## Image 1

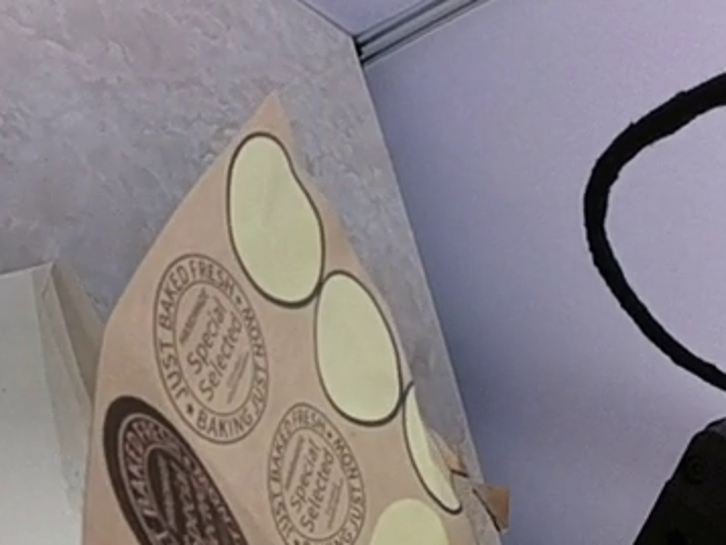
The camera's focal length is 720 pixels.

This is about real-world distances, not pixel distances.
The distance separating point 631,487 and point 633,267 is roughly 23 cm.
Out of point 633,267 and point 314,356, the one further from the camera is point 633,267.
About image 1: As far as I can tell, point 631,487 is 68 cm from the camera.
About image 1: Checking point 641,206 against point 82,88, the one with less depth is point 82,88.
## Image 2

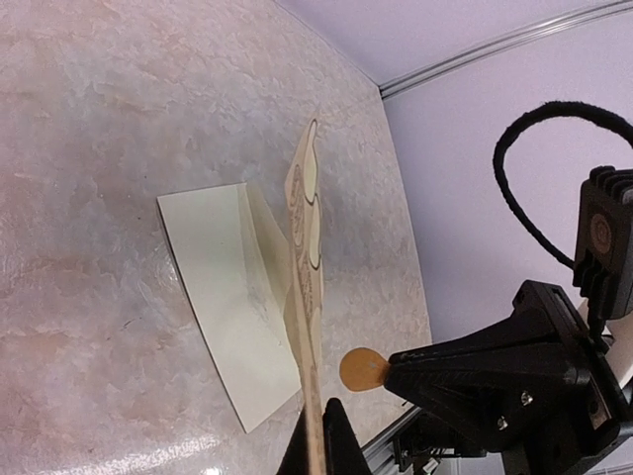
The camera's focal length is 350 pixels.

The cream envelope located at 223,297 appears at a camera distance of 30 cm.
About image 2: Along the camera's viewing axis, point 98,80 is 24 cm out.
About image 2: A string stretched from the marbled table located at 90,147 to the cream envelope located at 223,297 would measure 17 cm.
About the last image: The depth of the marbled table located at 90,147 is 22 cm.
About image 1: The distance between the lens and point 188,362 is 8 cm.
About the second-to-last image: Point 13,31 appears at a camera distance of 38 cm.
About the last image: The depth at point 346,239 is 49 cm.
